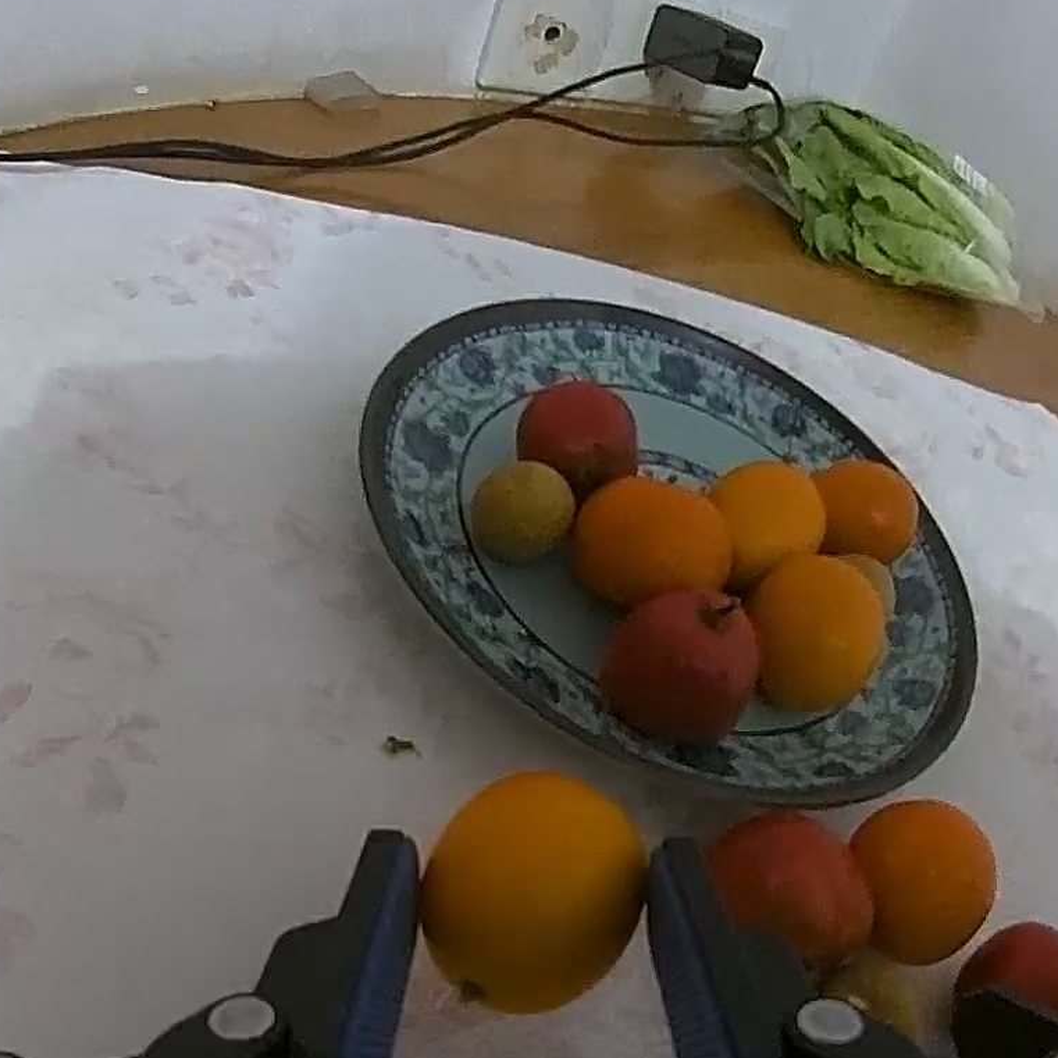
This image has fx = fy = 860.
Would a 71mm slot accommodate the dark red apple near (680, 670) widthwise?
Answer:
Yes.
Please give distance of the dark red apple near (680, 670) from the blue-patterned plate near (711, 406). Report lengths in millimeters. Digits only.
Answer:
133
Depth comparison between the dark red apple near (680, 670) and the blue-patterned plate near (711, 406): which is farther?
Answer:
blue-patterned plate
